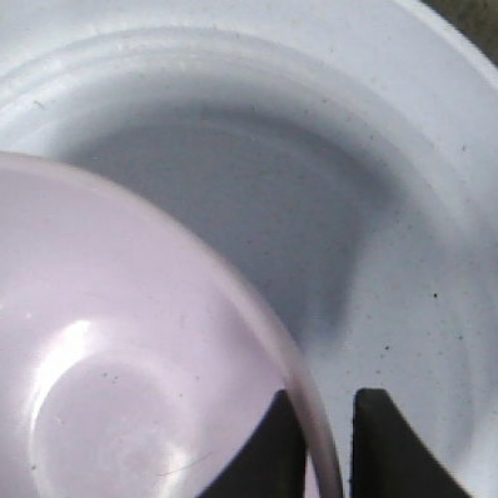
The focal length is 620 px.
Question: Move the jaws to point at the plate at [339, 143]: how far each way in millimeters?
Answer: right 2 mm; up 49 mm

Question: What is the forward (approach-axis) distance from the jaw tips to the plate at [339, 143] in millimeters?
Answer: 46 mm

Question: how far is the bowl at [109, 362] away from the gripper tips
Give it in millimeters.
Answer: 65 mm

